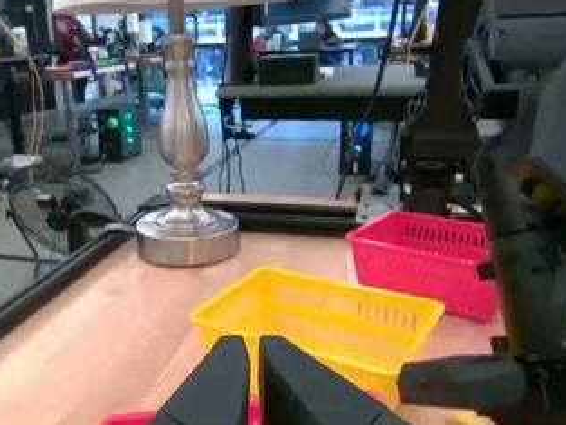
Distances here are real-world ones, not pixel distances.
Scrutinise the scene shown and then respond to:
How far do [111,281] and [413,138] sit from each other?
380 mm

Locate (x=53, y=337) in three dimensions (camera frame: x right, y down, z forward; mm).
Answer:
(-210, 114, 507)

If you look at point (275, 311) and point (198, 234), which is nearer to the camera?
point (275, 311)

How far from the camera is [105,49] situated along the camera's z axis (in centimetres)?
470.3

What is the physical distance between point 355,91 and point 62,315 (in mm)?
781

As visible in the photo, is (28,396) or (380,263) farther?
(380,263)

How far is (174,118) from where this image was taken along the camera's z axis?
66.4 cm

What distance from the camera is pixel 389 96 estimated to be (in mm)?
1142

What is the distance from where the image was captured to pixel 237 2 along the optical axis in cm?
63.6

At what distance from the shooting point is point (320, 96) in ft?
3.855

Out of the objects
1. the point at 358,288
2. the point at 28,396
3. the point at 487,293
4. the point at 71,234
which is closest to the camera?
the point at 28,396

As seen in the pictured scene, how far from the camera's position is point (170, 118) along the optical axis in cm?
66.5

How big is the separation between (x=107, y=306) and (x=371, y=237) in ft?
0.930

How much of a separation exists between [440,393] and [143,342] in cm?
29.0

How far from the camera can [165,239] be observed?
67.2cm

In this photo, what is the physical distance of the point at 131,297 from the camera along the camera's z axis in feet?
1.947

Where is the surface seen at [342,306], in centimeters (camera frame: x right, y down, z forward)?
(4.7, 7.7, 48.3)

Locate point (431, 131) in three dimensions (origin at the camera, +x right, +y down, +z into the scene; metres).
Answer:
(0.162, -0.090, 0.699)

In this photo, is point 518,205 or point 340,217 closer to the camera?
point 518,205

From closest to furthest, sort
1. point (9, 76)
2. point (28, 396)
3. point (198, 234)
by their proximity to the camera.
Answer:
point (28, 396), point (198, 234), point (9, 76)

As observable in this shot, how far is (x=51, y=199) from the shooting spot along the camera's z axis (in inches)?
108.14

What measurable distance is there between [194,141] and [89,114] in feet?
13.465

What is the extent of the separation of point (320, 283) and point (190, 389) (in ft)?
1.359
